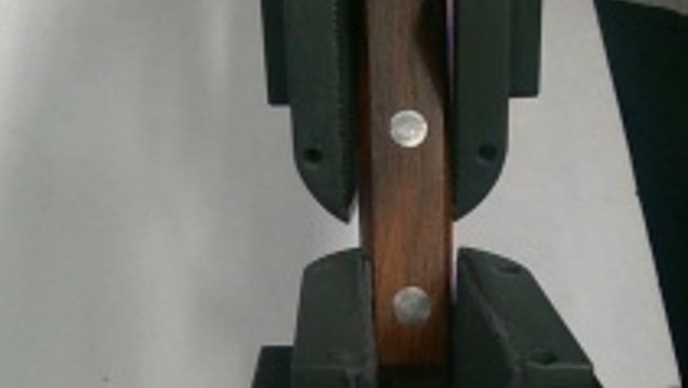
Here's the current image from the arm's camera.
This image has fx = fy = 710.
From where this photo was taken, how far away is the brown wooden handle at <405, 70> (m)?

0.099 m

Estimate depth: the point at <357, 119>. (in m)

0.107 m

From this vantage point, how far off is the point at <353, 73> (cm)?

10.4 cm

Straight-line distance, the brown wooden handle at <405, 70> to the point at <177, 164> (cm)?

9.8 cm

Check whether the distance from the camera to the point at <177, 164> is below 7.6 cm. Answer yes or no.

no

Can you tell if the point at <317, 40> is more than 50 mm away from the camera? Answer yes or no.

yes

